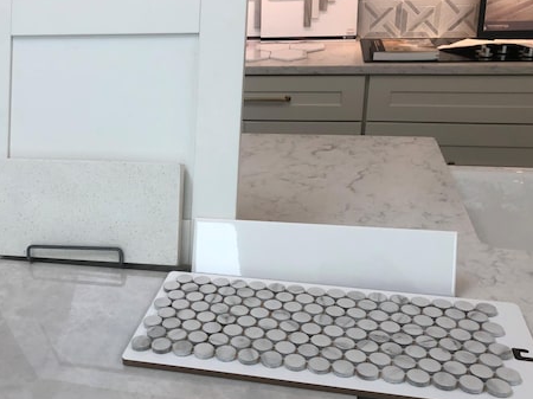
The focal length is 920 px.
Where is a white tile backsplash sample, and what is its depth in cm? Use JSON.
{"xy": [328, 255], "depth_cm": 103.9}
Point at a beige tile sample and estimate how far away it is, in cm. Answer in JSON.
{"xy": [88, 206], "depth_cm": 109.9}
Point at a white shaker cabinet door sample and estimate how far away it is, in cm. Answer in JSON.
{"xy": [109, 85], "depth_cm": 110.5}
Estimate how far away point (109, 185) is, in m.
1.093
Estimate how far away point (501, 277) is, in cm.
106.4
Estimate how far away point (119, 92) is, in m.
1.103
